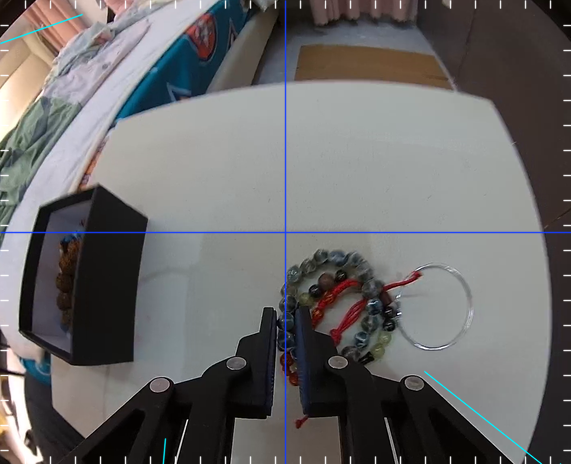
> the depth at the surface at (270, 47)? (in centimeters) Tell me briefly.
Maybe 103.5 cm.
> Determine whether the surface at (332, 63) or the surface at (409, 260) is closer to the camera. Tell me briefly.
The surface at (409, 260), by the look of it.
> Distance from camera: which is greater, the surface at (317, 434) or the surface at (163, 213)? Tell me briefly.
I'd go with the surface at (163, 213).
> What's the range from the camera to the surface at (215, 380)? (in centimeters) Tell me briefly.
Roughly 6.5 cm.
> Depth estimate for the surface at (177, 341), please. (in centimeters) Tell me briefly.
About 14.1 cm from the camera.
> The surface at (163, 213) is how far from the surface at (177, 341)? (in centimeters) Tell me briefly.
It's about 9.8 cm.
